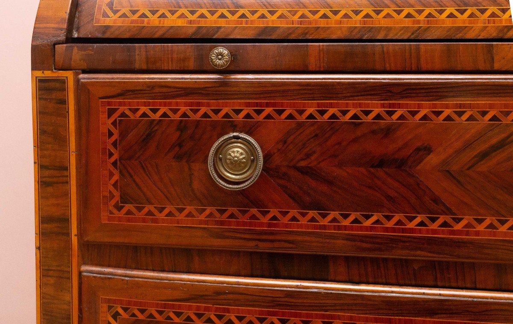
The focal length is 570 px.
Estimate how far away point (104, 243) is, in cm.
64.9
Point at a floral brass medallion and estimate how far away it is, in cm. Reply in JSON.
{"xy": [235, 161], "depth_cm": 61.5}
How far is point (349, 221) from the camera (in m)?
0.615
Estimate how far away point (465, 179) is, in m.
0.599
